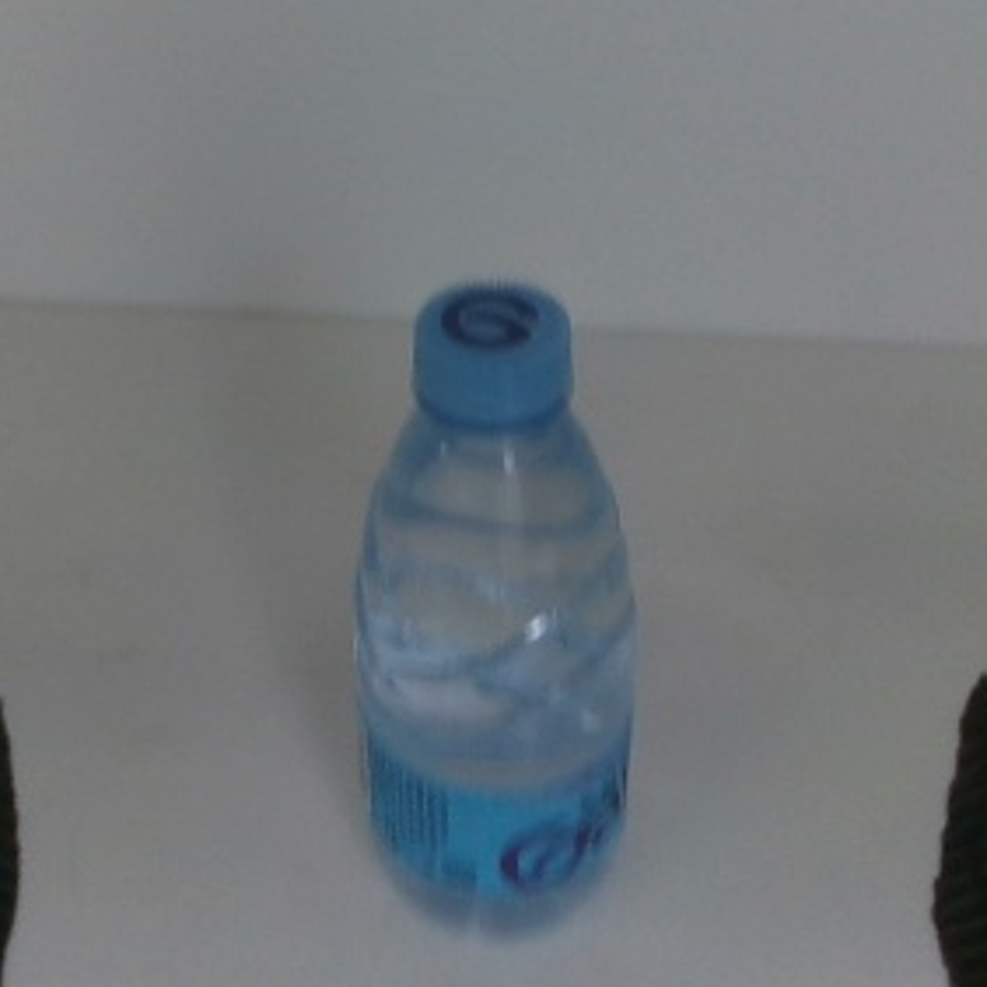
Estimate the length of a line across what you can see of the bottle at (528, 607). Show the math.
Actual span ≈ 6.0 cm
Endpoints: (358, 607), (631, 607)
Span in pixels = 631 − 358 = 273 px
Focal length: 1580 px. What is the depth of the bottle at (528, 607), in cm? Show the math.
Distance from the camera = focal length × actual span ÷ span in pixels = 1580 × 6.0 ÷ 273 = 34.7 cm
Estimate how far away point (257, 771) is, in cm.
43.1
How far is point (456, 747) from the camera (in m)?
0.34
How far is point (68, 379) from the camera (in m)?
0.57
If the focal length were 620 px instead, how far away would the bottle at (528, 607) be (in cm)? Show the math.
Distance from the camera = focal length × actual span ÷ span in pixels = 620 × 6.0 ÷ 273 = 13.6 cm
